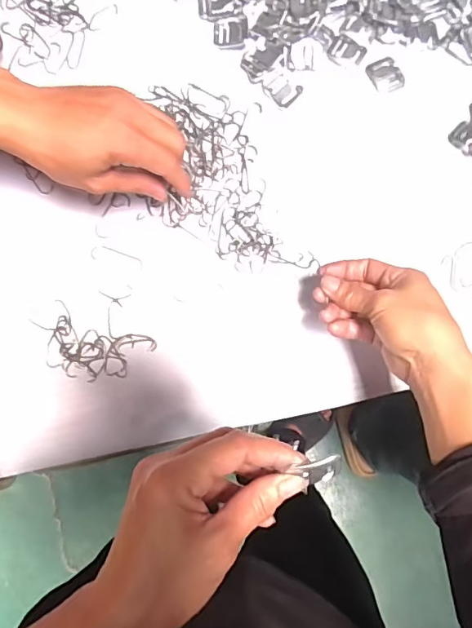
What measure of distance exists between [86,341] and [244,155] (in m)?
0.219

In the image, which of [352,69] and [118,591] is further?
[352,69]

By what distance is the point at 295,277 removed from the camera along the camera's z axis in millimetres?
438

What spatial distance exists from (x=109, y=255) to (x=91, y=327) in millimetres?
65

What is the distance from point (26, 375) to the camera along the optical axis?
0.414 metres

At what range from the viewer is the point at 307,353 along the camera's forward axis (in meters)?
0.433

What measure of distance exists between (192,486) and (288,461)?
0.054 metres

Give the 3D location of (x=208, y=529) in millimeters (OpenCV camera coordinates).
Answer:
(-13, 104, 238)

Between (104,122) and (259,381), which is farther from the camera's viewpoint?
(259,381)

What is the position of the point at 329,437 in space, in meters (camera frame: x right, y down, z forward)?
(0.223, 0.295, 1.174)

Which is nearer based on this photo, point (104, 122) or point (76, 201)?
point (104, 122)

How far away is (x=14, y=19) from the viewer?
0.461 m

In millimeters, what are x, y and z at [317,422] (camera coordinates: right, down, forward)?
(189, 252, 1148)

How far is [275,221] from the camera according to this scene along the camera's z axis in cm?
44.6

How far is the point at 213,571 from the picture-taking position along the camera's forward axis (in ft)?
0.765

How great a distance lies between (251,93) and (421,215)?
0.196 m

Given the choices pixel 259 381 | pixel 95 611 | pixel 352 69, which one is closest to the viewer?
pixel 95 611

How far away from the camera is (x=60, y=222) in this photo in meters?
0.437

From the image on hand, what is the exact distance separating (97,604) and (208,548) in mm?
58

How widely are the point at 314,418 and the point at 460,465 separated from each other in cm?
87.8

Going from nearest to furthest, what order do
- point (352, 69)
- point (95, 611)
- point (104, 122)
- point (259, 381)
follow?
point (95, 611) < point (104, 122) < point (259, 381) < point (352, 69)

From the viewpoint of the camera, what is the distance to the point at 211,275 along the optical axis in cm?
43.6

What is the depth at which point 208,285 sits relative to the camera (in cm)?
43.4
